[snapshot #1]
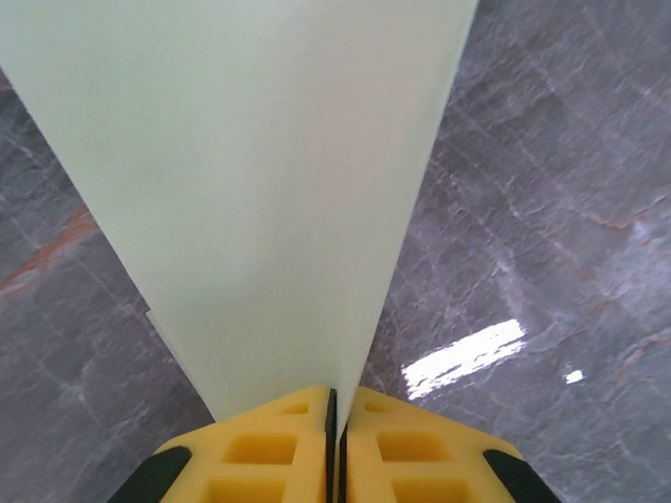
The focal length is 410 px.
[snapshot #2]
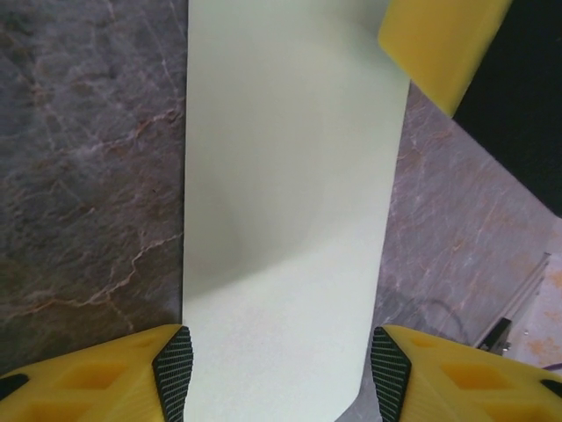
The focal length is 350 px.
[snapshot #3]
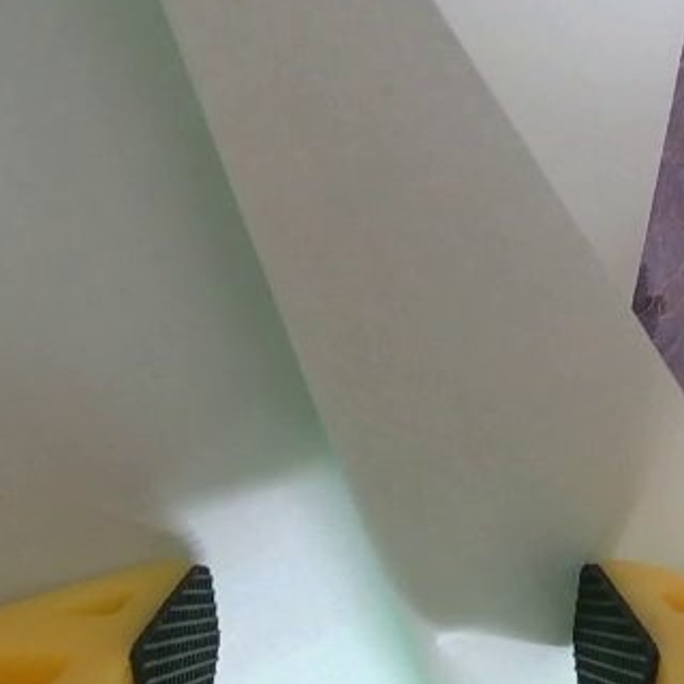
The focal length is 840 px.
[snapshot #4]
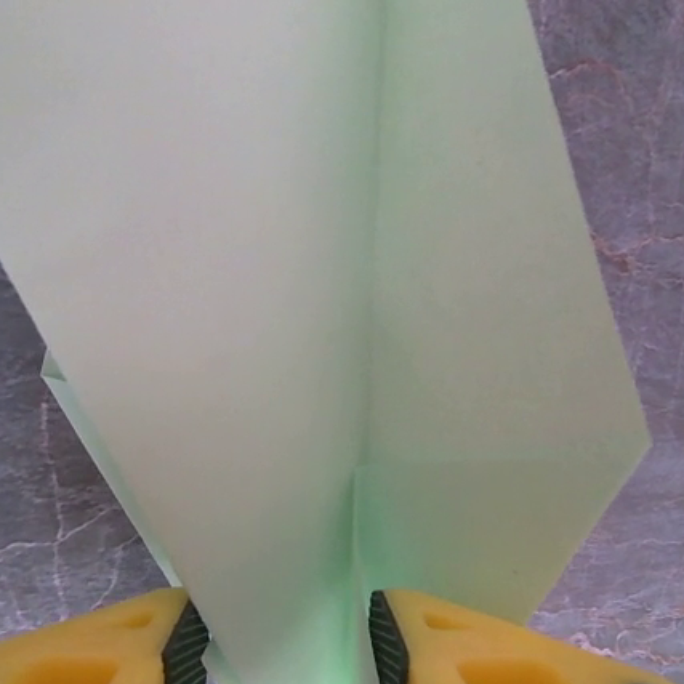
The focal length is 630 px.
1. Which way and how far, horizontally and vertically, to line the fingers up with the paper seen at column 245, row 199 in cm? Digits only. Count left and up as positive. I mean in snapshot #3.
(1.4, 4.5)
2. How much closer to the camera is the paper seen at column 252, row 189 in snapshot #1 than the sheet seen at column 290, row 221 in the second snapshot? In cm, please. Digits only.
2.3
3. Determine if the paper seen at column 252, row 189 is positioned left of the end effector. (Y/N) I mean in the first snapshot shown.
Y.
